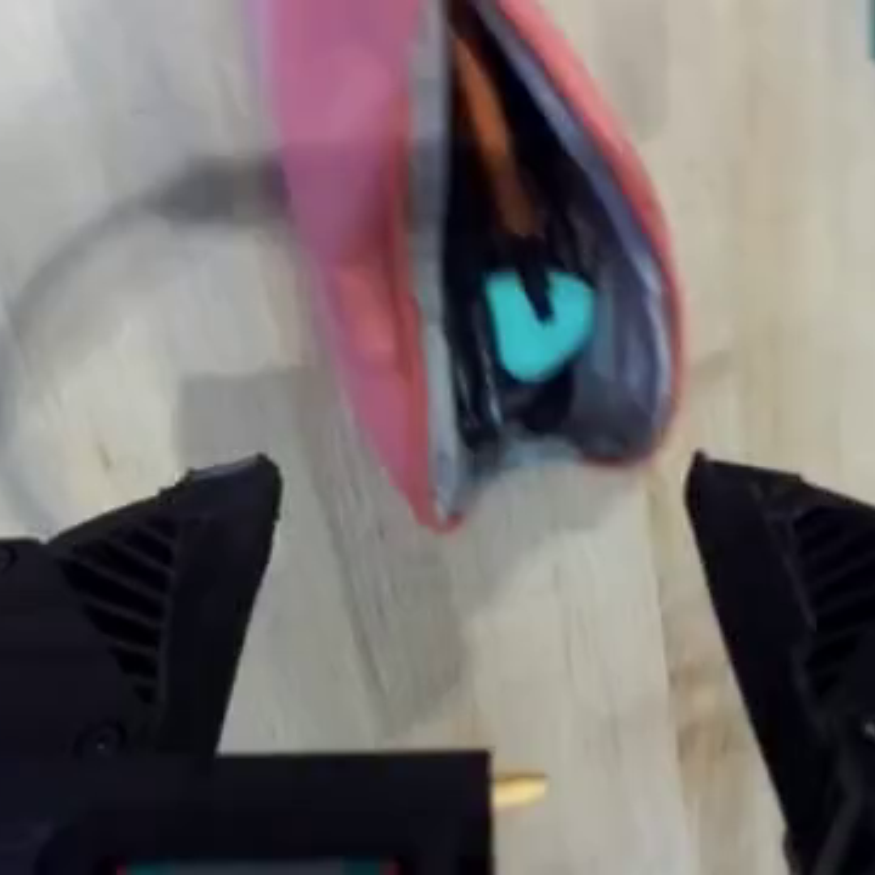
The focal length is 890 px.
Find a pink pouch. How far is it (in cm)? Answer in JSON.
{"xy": [387, 185], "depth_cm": 25.0}
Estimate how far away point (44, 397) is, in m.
0.331
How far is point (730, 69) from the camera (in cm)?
34.0
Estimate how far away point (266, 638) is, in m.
0.376
